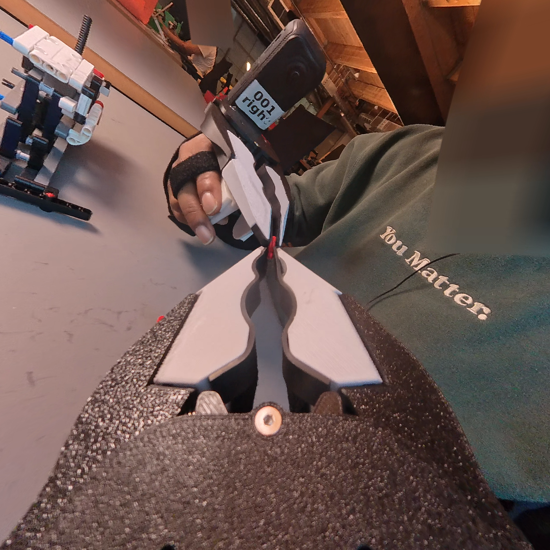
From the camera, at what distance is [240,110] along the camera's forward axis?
0.227 metres

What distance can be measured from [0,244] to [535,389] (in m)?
0.390

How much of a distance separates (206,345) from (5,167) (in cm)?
24.0

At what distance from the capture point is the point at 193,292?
0.777 feet

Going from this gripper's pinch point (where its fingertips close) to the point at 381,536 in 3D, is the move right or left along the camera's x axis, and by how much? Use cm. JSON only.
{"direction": "right", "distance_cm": 1.8}

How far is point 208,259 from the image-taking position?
293 mm

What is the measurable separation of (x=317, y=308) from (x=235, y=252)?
27.9 cm

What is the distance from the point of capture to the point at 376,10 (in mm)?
3076

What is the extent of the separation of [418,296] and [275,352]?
0.530 ft

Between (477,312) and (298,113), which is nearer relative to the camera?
(477,312)

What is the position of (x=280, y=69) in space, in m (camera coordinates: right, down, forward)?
(0.005, -0.172, 0.194)

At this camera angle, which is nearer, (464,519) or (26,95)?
(464,519)

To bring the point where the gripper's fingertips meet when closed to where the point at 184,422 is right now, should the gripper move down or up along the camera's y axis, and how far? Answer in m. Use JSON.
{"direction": "down", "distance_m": 0.047}

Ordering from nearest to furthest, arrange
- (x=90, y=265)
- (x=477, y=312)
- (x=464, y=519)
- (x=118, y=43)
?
(x=464, y=519)
(x=90, y=265)
(x=477, y=312)
(x=118, y=43)

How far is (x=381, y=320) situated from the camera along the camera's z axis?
24.5 centimetres

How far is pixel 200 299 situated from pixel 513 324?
0.814 ft

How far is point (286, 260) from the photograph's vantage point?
0.390 feet

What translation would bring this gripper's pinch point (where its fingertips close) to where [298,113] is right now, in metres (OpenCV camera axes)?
(0.121, -0.832, 1.059)

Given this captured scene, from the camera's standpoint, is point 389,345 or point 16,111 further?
point 16,111

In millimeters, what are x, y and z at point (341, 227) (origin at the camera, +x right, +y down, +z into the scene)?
(93, -67, 326)

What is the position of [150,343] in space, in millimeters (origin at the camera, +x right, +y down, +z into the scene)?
(-40, 22, 74)

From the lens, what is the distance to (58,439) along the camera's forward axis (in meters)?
0.111

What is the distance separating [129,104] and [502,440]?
72.3 centimetres

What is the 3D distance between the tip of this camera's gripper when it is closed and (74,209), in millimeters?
176

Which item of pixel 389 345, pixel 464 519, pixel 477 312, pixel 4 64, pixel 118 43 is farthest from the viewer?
pixel 118 43

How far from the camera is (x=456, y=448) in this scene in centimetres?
5.1

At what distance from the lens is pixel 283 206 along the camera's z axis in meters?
0.184
